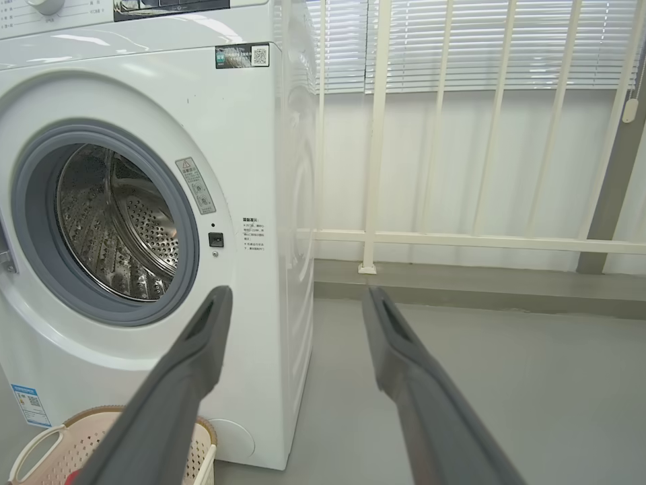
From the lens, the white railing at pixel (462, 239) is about 123.6 cm away.
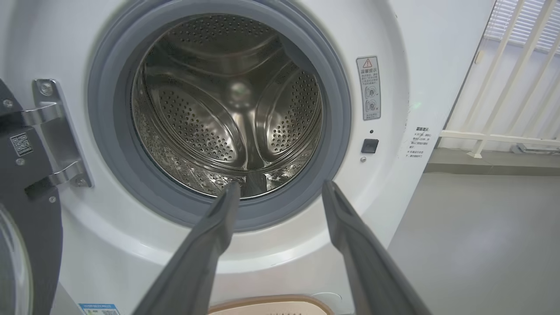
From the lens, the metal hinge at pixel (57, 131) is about 22.7 cm away.
